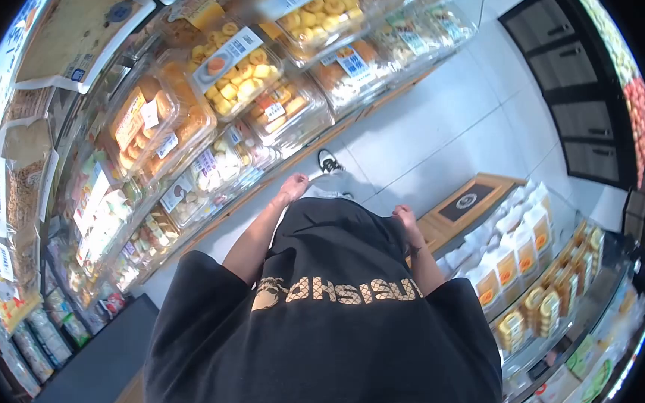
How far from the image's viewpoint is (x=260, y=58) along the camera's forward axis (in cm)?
36.8

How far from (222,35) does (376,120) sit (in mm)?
1021

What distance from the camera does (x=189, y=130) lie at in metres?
0.336

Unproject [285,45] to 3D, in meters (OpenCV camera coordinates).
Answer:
(-0.067, -0.300, 0.366)

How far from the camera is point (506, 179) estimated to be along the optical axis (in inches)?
36.69

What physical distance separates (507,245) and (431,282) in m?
0.486

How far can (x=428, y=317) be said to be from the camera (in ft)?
0.771

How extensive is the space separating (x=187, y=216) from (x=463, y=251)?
1.002 metres

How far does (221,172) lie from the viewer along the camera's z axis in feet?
1.753

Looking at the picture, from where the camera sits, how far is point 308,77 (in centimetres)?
54.5

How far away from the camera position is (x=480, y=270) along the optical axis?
2.078ft

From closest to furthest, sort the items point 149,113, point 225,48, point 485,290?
point 149,113
point 225,48
point 485,290

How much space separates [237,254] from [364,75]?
511 mm

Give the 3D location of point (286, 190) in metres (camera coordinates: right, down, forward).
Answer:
(-0.085, -0.026, 0.550)

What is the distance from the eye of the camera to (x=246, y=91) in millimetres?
383

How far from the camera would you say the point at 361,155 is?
129.9 centimetres

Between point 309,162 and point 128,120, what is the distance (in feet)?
3.477

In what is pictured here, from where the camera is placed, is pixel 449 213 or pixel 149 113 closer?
pixel 149 113

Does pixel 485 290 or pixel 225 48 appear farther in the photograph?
pixel 485 290

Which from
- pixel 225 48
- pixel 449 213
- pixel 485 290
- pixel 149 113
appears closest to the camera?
pixel 149 113

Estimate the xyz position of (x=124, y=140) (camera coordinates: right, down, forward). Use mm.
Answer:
(-330, -107, 268)

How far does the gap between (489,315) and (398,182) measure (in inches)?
35.67

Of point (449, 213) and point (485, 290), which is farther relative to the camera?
point (449, 213)
